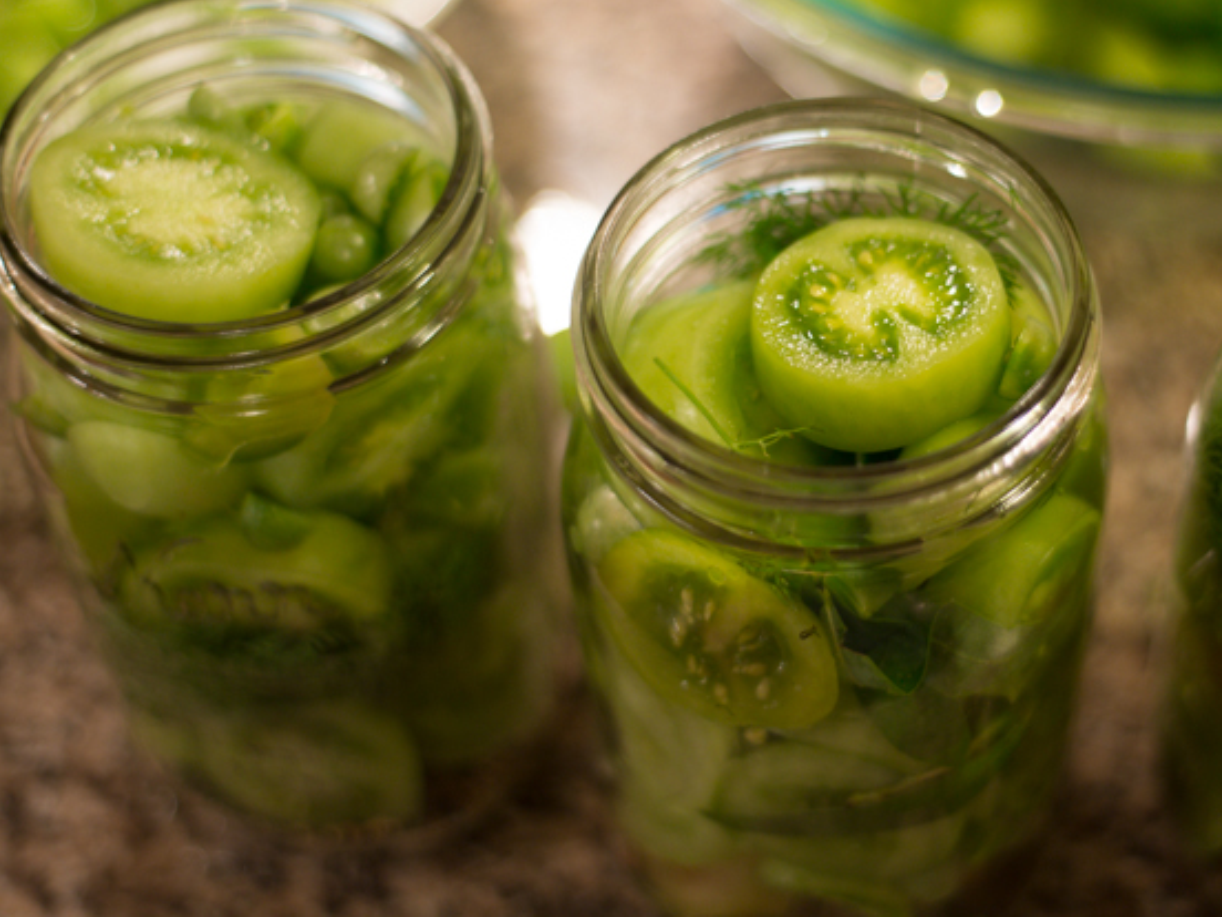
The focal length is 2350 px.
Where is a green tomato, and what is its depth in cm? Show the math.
Position in the image: (171, 220)
Edges: (29, 193), (313, 244)
Size in pixels = sqrt((313 - 29)**2 + (244 - 193)**2) = 289 px
Real size ~ 4.9 cm
Distance = focal length * real size / size in pixels = 2350 * 4.9 / 289 = 39.8 cm
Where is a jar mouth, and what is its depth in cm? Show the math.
Position in the image: (826, 488)
Edges: (578, 293), (1092, 373)
Size in pixels = sqrt((1092 - 578)**2 + (373 - 293)**2) = 520 px
Real size ~ 8.4 cm
Distance = focal length * real size / size in pixels = 2350 * 8.4 / 520 = 38.0 cm
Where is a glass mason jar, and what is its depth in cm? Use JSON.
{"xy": [297, 415], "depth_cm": 40.1}
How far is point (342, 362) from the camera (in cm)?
40.1
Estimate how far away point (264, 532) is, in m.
0.41
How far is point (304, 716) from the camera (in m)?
0.44
